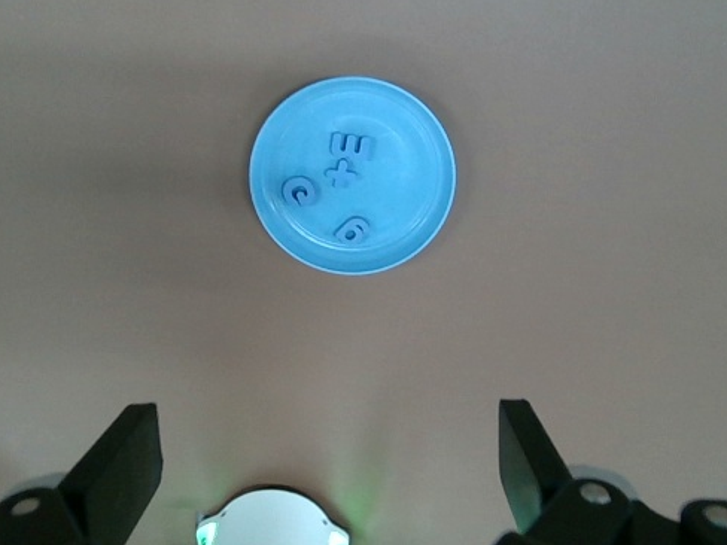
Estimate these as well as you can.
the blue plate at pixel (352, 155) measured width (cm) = 19.4
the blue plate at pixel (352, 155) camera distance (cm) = 56.0
